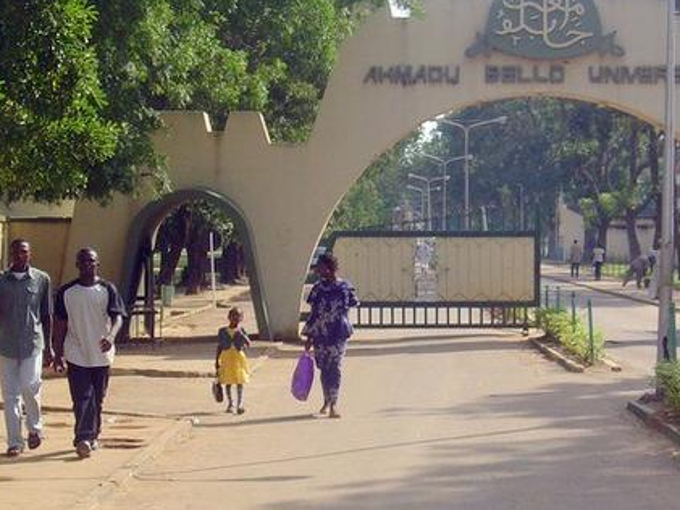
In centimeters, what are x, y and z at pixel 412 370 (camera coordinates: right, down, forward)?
(120, 190, 2366)

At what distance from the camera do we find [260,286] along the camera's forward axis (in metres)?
28.3

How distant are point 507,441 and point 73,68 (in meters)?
5.69

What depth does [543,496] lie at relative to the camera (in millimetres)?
11056

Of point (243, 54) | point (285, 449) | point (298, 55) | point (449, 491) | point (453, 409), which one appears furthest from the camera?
point (298, 55)

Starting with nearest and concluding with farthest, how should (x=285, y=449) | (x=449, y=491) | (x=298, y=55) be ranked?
1. (x=449, y=491)
2. (x=285, y=449)
3. (x=298, y=55)

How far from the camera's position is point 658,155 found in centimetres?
5365

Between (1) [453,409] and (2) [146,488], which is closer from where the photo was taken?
(2) [146,488]

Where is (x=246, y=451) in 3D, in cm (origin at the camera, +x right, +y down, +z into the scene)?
(-91, 192, 1413)

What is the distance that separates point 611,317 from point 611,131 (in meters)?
18.7

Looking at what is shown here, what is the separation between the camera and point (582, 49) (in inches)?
1103

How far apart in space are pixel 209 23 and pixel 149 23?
4685 millimetres

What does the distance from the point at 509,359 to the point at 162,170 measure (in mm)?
6888

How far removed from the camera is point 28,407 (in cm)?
1296

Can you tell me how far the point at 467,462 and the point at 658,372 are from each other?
3926 mm

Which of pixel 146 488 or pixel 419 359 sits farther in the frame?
pixel 419 359

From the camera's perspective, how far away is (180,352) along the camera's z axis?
26.2m

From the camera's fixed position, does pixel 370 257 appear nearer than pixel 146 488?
No

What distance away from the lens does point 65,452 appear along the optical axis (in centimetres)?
1319

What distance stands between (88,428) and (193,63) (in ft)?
32.3

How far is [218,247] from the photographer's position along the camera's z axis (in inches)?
2121

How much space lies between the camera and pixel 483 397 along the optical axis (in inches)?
742

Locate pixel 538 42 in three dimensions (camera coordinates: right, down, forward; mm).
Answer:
(3897, -4174, 28028)
